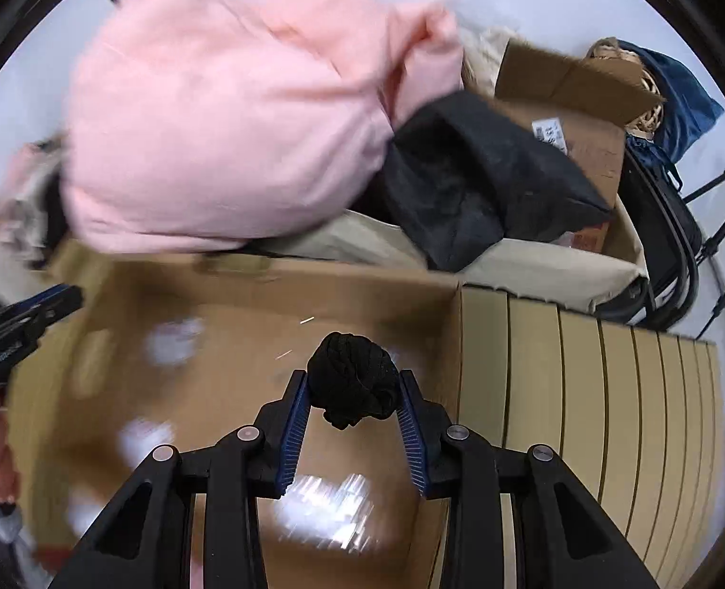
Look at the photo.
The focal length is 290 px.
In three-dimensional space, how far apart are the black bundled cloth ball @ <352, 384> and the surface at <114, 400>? 0.258 meters
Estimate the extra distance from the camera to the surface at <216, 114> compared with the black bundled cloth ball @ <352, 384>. 0.045 meters
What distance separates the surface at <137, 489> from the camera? 0.042 meters
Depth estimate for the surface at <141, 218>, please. 0.189 meters
